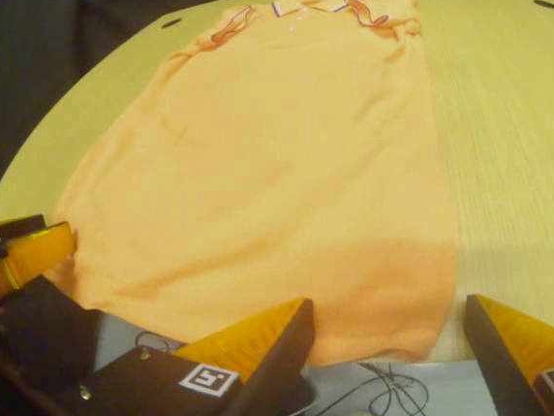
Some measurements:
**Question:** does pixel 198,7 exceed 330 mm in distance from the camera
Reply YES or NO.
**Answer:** YES

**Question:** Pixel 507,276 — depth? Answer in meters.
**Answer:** 0.128 m

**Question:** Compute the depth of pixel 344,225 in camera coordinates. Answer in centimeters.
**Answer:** 17.8 cm

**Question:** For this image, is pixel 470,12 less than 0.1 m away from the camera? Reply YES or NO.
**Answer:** NO

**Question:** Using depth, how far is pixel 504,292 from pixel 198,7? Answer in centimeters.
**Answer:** 91.6 cm

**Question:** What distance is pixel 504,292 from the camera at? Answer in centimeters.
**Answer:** 12.4 cm

